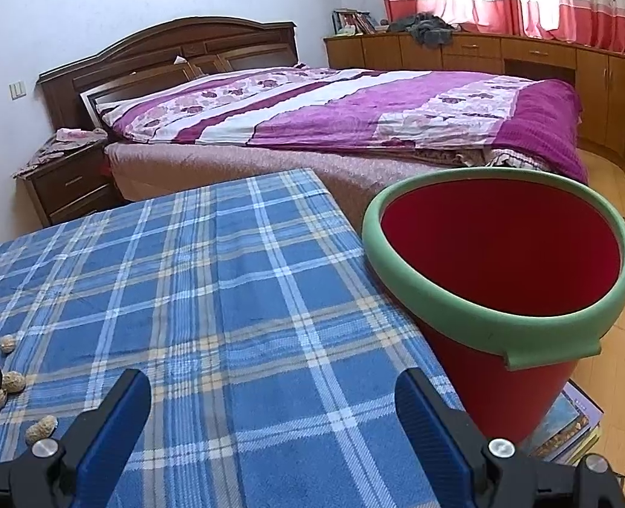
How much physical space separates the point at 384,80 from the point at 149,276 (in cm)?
183.0

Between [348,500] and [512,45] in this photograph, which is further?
[512,45]

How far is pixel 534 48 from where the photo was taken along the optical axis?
6.993 feet

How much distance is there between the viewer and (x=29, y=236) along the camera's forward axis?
483 millimetres

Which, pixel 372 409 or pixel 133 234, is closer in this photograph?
pixel 372 409

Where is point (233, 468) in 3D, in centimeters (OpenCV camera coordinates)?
(-3.7, 10.8, 16.1)

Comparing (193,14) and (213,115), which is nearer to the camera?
(213,115)

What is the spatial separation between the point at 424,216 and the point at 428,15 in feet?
10.451

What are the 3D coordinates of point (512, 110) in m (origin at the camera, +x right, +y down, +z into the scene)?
(0.606, -0.429, 0.939)

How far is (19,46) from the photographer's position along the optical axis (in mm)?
1302

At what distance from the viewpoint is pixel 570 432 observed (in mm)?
337

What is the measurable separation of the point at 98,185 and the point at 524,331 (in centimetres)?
190.0

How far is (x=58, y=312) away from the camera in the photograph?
0.291m

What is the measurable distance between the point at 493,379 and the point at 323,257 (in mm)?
174

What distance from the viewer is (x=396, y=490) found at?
0.144 metres

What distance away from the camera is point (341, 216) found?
1.268ft

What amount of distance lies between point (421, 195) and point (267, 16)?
297.4 centimetres

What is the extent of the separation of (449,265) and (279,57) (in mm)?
2832

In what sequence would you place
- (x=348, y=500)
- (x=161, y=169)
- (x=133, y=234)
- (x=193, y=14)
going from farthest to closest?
1. (x=193, y=14)
2. (x=161, y=169)
3. (x=133, y=234)
4. (x=348, y=500)

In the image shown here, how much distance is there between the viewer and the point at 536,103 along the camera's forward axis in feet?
3.022

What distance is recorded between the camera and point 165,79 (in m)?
1.996

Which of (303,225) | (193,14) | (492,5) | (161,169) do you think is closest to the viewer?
(303,225)

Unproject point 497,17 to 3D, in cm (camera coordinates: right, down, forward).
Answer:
(161.9, -199.8, 239.5)
